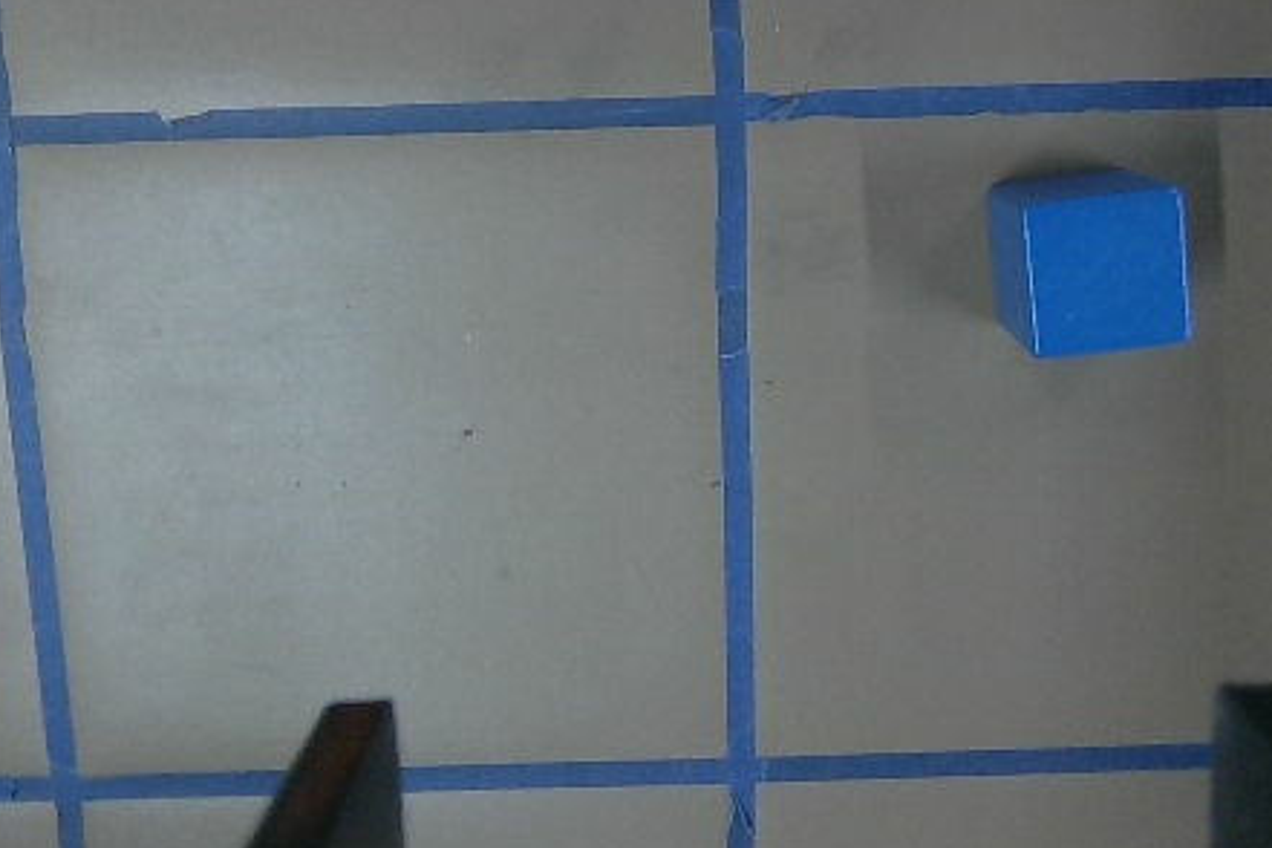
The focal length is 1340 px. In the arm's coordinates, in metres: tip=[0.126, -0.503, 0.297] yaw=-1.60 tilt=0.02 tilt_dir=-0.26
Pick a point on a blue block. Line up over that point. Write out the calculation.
Blue block: pixel (1091, 281)
Where the gripper would land: (731, 331)
Error right in the picture ≈ 0.108 m
Error up in the picture ≈ 0.022 m
Picture right, in the arm's axes = (cos(yaw), sin(yaw)) = (cos(-1.60), sin(-1.60)) = (-0.029, -1.000)
Picture up, in the arm's axes = (-sin(yaw), cos(yaw)) = (1.000, -0.029)
Move = error right * picture right + error up * picture up = 0.108 * (-0.029, -1.000) + 0.022 * (1.000, -0.029) = (0.019, -0.109) m
Goal = tip + move = (0.126, -0.503) + (0.019, -0.109) = (0.145, -0.612) m
Distance to move = sqrt(0.019^2 + (-0.109)^2) = 0.111 m
Lined up before the move (within 0.02 m)? 0.111 >= 0.02, so no
